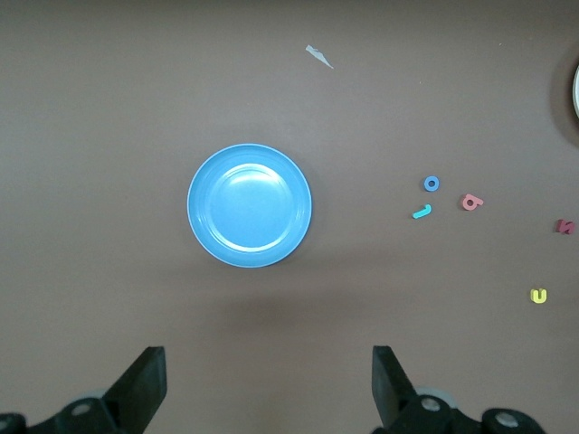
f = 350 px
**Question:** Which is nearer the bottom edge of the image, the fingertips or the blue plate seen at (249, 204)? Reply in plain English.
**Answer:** The fingertips are nearer the bottom of the image than the blue plate seen at (249, 204).

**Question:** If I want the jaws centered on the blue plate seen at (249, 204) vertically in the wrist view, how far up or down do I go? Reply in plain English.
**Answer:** 52 mm up.

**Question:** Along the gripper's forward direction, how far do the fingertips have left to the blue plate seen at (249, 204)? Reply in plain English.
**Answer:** 419 mm.

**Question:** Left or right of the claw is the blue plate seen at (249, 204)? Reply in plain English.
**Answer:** Going by the photo, left.

